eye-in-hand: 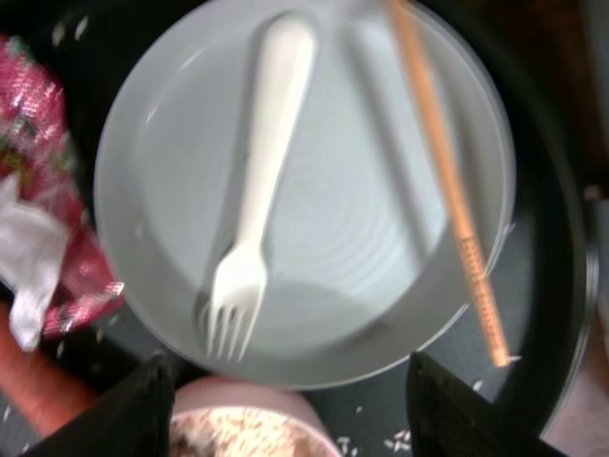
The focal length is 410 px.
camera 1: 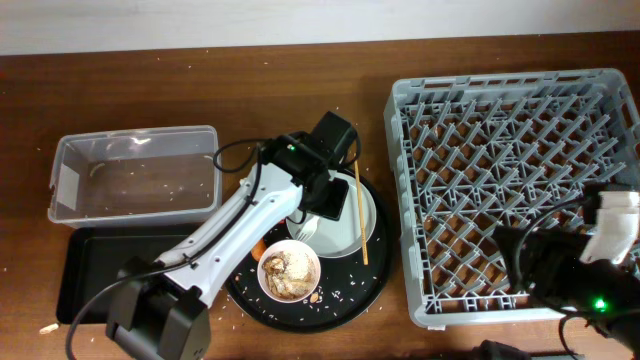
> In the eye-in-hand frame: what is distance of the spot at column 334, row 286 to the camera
21.8 cm
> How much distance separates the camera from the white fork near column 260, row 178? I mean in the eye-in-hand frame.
19.6 cm
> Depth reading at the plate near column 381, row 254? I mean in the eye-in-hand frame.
21.5 cm
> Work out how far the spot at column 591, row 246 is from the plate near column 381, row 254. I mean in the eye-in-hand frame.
10.5 cm
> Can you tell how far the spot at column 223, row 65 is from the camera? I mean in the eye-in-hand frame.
18.5 cm
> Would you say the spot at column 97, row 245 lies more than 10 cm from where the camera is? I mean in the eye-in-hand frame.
yes
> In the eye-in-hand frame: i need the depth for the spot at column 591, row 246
20.9 cm
